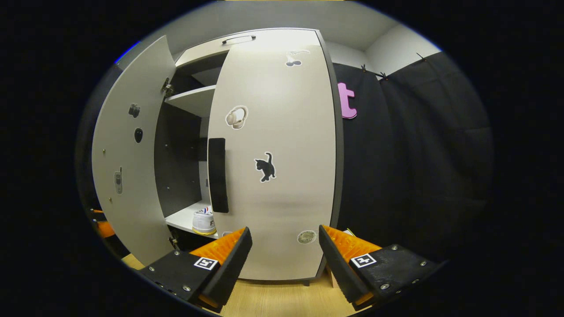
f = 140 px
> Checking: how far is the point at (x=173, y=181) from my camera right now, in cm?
39 cm
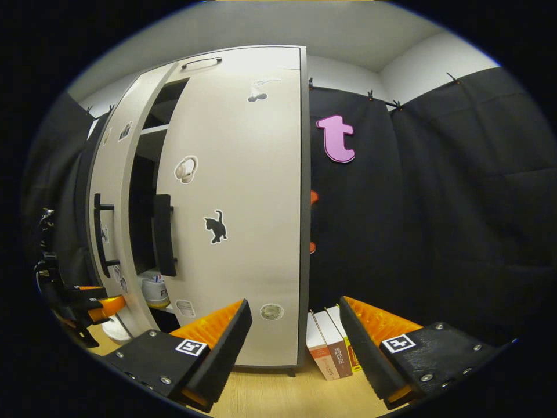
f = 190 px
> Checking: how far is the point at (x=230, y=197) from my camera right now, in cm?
28 cm
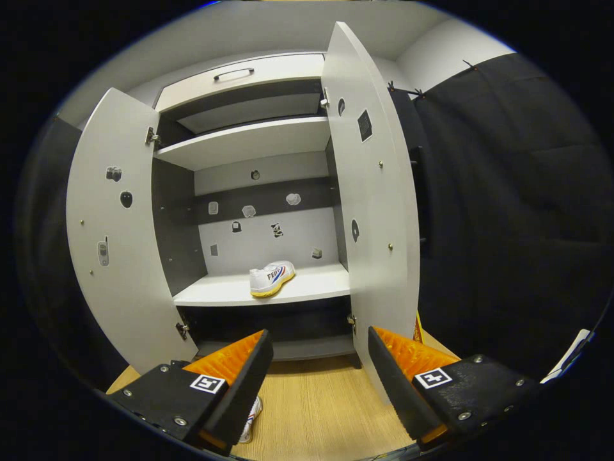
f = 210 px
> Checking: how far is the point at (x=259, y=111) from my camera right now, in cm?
58 cm
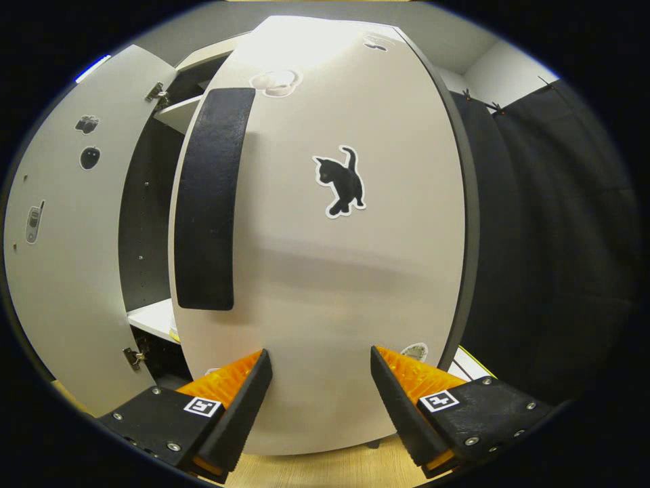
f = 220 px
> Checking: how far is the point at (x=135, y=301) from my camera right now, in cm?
27 cm
